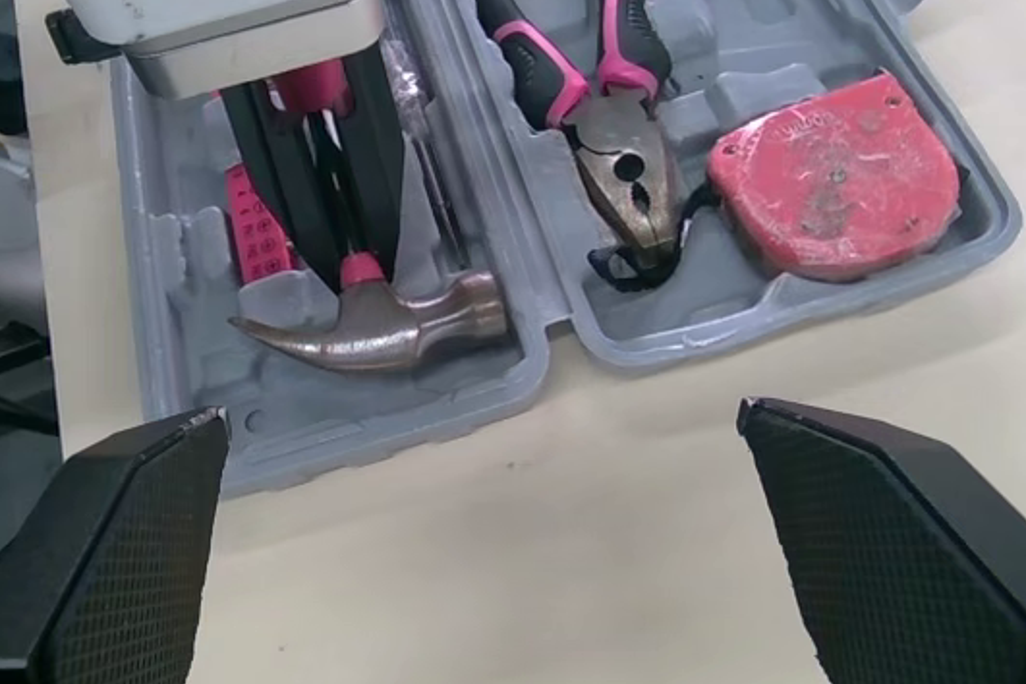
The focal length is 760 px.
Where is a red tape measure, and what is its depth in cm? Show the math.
Location: (835, 178)
Edges: (738, 226), (941, 144)
Size in pixels = √((941 - 738)² + (226 - 144)²) = 219 px
True size ≈ 5.7 cm
Depth = focal length · true size / size in pixels = 760 · 5.7 / 219 = 19.8 cm
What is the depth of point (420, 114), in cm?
24.6
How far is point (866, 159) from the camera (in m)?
0.207
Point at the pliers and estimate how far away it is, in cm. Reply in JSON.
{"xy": [623, 138], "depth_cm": 22.9}
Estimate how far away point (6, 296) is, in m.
0.394
